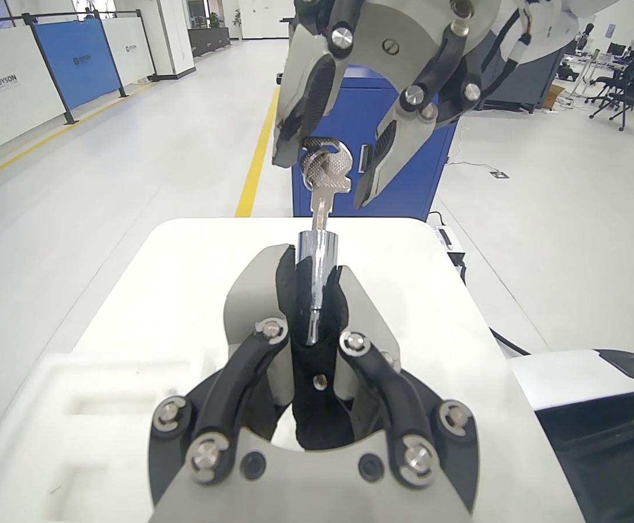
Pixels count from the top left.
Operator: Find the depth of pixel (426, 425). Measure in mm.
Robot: 63 millimeters
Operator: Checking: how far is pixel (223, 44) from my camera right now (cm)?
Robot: 607 centimeters
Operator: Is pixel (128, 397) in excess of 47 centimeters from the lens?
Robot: no
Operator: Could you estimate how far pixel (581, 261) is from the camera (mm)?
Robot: 1500 millimeters
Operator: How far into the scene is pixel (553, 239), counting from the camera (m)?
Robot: 1.65 meters
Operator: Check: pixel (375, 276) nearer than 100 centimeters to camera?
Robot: yes
